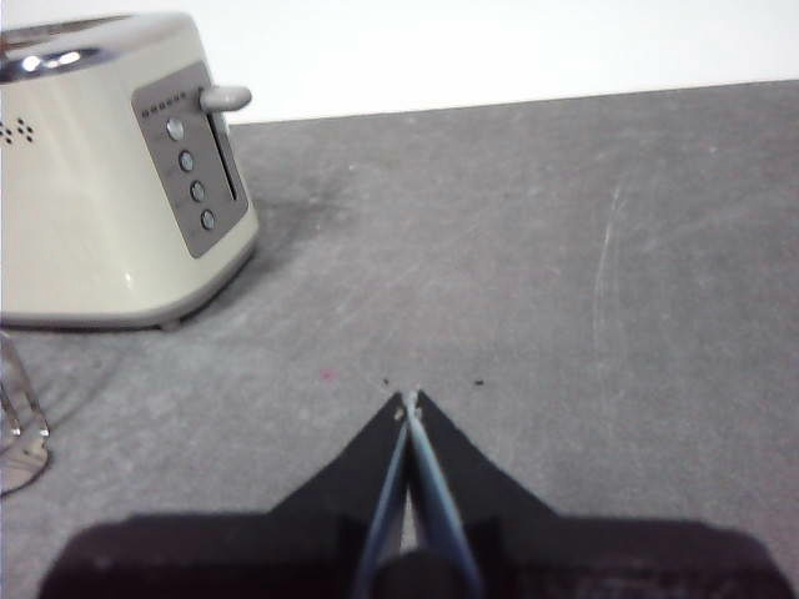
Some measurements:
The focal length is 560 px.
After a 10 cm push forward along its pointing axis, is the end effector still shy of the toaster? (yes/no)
Yes.

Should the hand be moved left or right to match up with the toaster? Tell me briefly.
left

